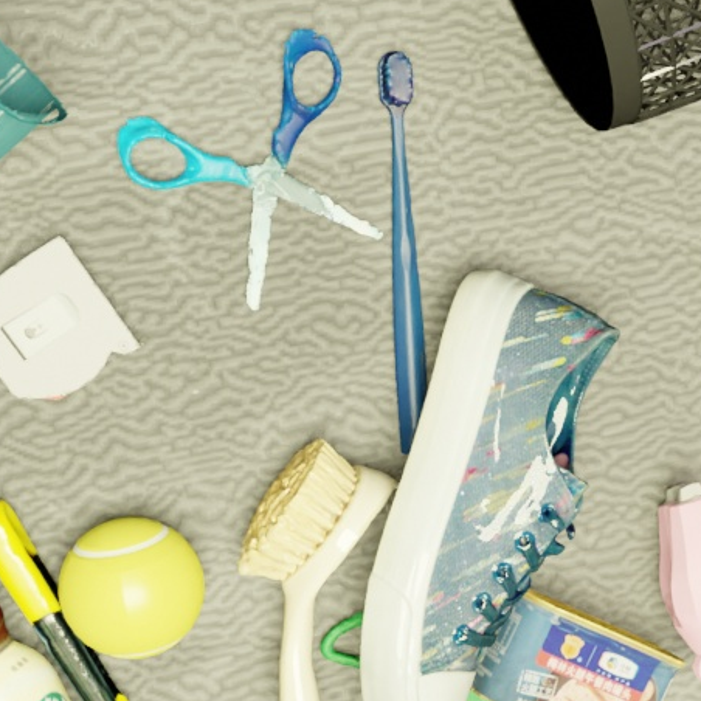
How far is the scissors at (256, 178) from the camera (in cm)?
65.5
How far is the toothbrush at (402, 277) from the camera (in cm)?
67.9
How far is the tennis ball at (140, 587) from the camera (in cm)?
65.5
